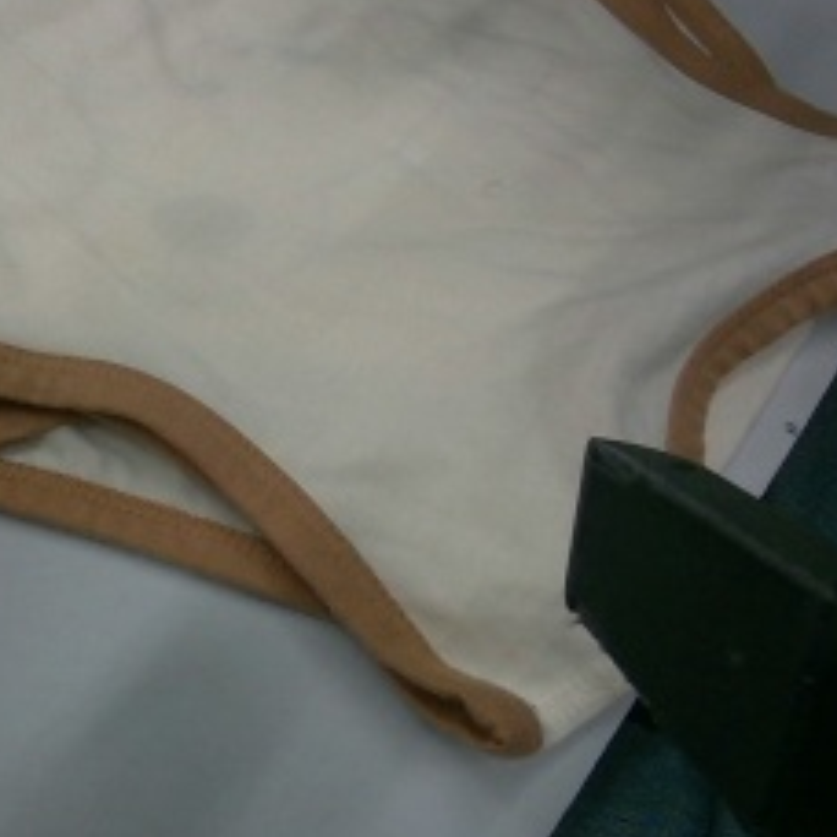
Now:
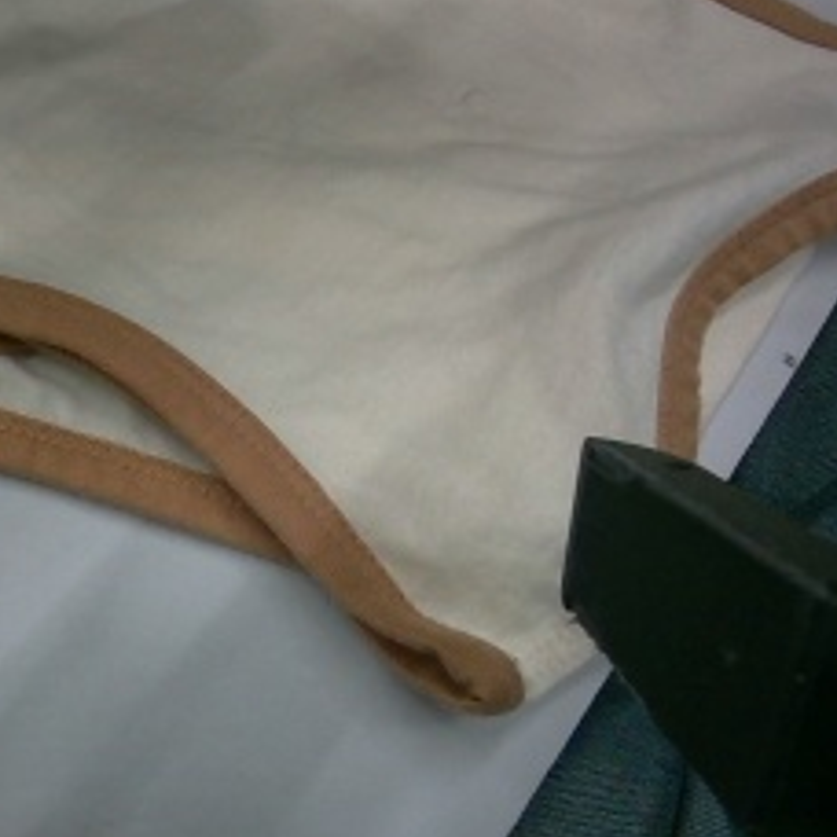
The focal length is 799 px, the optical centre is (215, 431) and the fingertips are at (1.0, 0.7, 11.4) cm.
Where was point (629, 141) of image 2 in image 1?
[637, 226]
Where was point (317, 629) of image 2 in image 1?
[352, 678]
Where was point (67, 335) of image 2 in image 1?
[128, 406]
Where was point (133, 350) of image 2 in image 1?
[188, 419]
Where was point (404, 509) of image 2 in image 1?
[430, 568]
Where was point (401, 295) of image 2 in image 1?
[427, 371]
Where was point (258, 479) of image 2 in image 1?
[297, 538]
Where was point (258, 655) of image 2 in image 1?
[298, 700]
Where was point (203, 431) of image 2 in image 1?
[248, 494]
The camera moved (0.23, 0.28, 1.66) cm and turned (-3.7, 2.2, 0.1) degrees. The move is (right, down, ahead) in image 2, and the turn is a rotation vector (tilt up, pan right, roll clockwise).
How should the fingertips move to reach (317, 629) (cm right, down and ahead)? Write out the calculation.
Match in image 1: (352, 678)
Lens distortion: small
With the camera's turn undone = (352, 678) rotated by (3.7, -2.2, -0.1) degrees = (319, 621)
Shift in y = 621 - 629 = -8 px, too small to triangulate
Estimated depth ≈ 12.8 cm
Right of the camera = (x - centre x) · depth / focal length = (317 - 215) · 12.8 / 799 = 1.6 cm
Down from the camera = (y - centre y) · depth / focal length = (629 - 431) · 12.8 / 799 = 3.2 cm
From the fingertips = (right, down, depth) - fingertips = (1.6, 3.2, 12.8) - (1.0, 0.7, 11.4) = (0.6, 2.5, 1.4) cm
Would closing now pinch that exact spot? no
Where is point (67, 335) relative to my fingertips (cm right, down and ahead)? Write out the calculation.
Match in image 1: (128, 406)
Lens distortion: small
With the camera's turn undone = (128, 406) rotated by (3.7, -2.2, -0.1) degrees = (96, 354)
Shift in x = 96 - 67 = 29 px
Pixels from centre = 96 - 215 = -119 px
Depth = (focal length · move right - pixels from centre · move ahead) / shift = (799 · 0.23 - (-119) · 1.66) / 29 = (183.77 - (-197.54)) / 29 = 381.31 / 29 = 13.1 cm
Right of the camera = (x - centre x) · depth / focal length = (67 - 215) · 13.1 / 799 = -2.4 cm
Down from the camera = (y - centre y) · depth / focal length = (335 - 431) · 13.1 / 799 = -1.6 cm
From the fingertips = (right, down, depth) - fingertips = (-2.4, -1.6, 13.1) - (1.0, 0.7, 11.4) = (-3.4, -2.3, 1.7) cm
Would closing now pinch that exact spot? no
